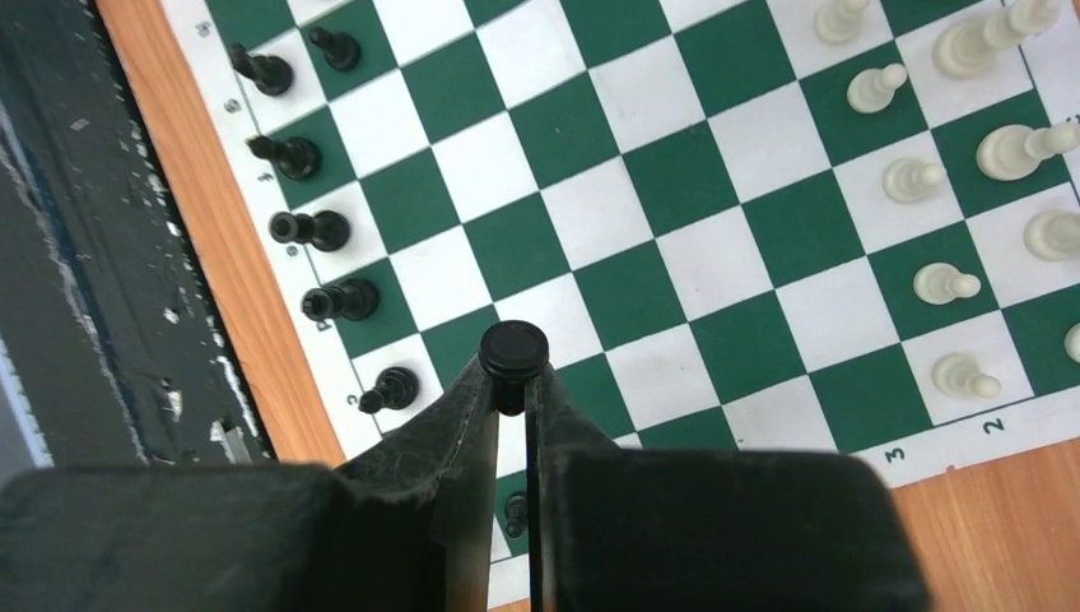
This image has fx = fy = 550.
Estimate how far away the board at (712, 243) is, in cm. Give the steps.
Real size ≈ 31.7 cm
Edges: (262, 243), (1022, 243)
Size in the image = 1022 − 262 = 760 px
Depth = focal length × real size / size in the image = 550 × 31.7 / 760 = 22.9 cm
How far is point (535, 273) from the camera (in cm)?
23.6
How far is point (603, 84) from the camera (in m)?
0.225
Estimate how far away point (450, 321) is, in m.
0.244
